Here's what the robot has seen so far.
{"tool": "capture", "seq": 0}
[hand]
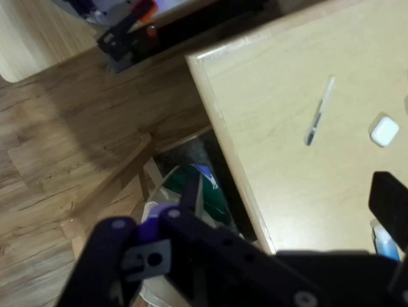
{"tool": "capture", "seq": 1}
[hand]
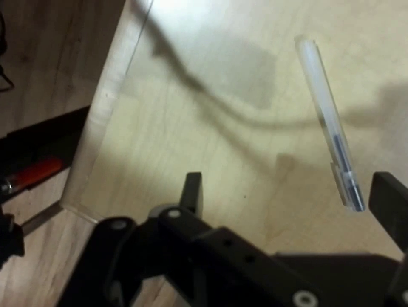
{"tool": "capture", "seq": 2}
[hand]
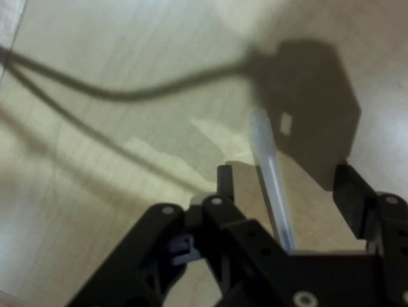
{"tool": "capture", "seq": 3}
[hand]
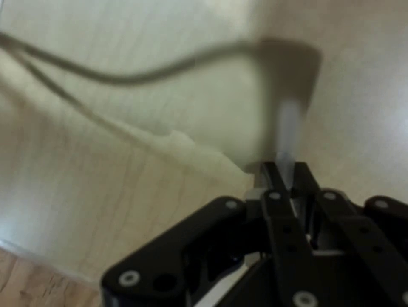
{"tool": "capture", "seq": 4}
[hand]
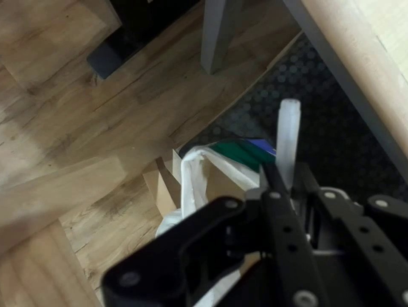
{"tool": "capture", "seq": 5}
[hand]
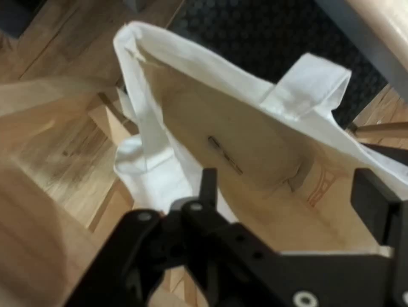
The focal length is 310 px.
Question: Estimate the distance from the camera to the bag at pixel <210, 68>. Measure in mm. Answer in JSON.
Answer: {"value_mm": 209}

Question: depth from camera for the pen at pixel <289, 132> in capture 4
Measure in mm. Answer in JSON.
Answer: {"value_mm": 155}

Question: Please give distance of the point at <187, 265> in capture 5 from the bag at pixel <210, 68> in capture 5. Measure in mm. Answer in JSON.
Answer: {"value_mm": 142}

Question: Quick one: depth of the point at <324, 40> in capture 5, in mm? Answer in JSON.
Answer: {"value_mm": 545}

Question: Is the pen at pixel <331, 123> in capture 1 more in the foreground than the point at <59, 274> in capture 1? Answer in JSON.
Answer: {"value": true}

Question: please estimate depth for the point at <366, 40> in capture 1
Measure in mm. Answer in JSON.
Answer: {"value_mm": 213}

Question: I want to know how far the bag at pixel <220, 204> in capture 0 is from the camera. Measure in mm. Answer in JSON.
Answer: {"value_mm": 840}

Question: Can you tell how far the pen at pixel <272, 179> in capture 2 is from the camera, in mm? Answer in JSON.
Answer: {"value_mm": 172}

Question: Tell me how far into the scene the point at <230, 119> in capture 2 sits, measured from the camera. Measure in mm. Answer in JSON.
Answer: {"value_mm": 163}

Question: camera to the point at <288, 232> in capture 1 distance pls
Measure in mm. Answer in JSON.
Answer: {"value_mm": 276}

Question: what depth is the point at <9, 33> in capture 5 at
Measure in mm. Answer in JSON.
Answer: {"value_mm": 861}

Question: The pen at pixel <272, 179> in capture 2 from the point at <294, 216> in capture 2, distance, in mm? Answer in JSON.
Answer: {"value_mm": 30}

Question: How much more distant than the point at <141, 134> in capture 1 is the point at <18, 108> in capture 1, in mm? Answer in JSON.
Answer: {"value_mm": 1051}

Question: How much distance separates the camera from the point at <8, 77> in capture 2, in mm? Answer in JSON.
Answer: {"value_mm": 172}

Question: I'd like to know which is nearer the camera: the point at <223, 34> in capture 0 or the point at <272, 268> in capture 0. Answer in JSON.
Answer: {"value": "point at <272, 268> in capture 0"}

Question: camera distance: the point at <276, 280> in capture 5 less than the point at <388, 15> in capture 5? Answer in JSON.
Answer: {"value": true}

